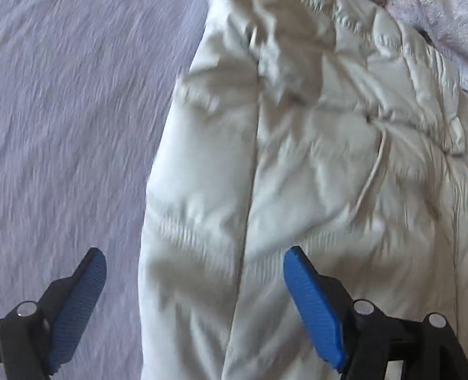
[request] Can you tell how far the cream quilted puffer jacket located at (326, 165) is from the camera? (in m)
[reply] I'd estimate 0.147 m.
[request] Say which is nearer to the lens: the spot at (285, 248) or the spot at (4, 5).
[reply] The spot at (285, 248) is in front.
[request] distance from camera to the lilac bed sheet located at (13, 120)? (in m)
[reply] Estimated at 0.134 m.
